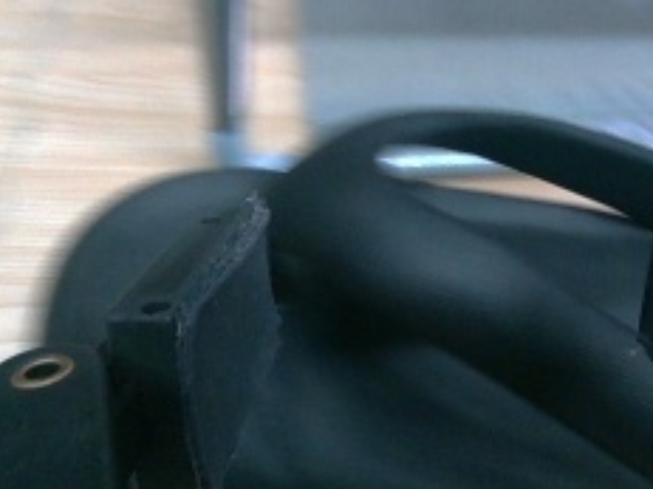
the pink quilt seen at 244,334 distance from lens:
Pink quilt not visible
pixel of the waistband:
Waistband not found
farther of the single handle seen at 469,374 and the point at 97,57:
No single handle visible
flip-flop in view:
Yes
